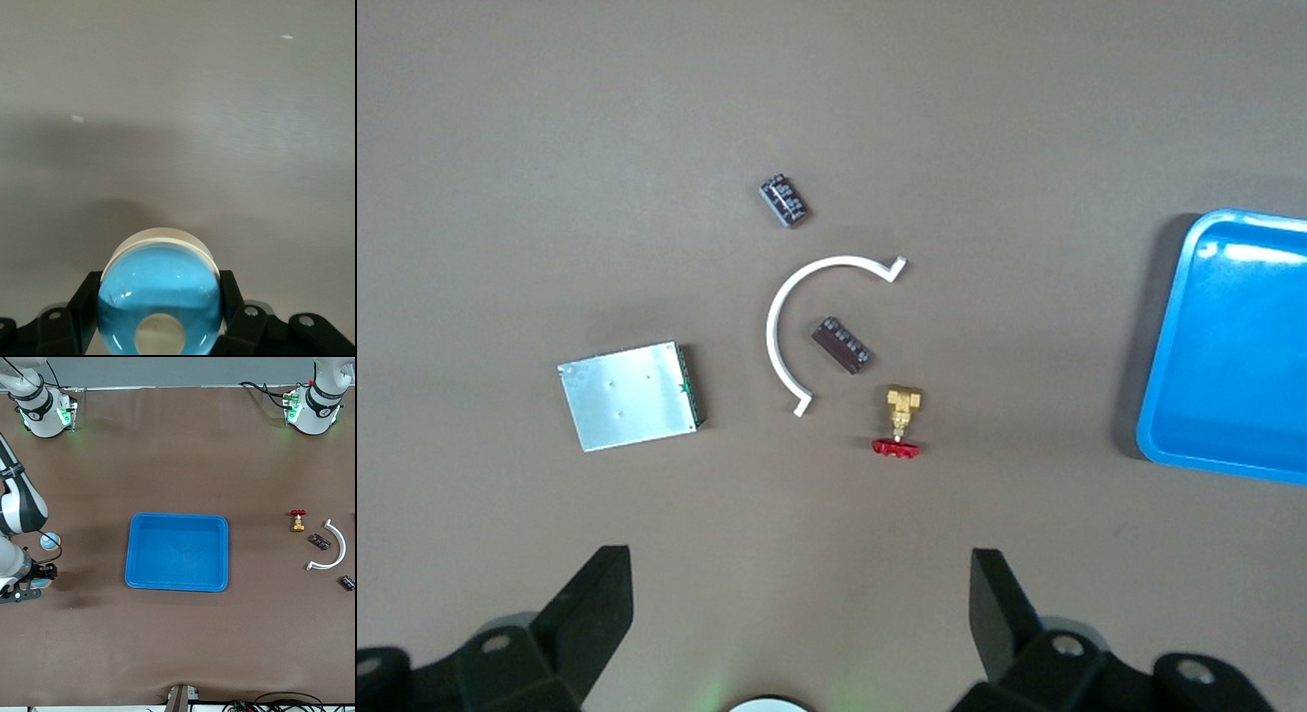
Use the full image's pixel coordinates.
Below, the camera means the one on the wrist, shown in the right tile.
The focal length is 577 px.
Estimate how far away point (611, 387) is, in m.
0.61
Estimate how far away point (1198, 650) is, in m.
0.67
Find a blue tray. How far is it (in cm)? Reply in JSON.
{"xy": [1159, 371], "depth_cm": 58.0}
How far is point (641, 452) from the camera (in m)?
0.66
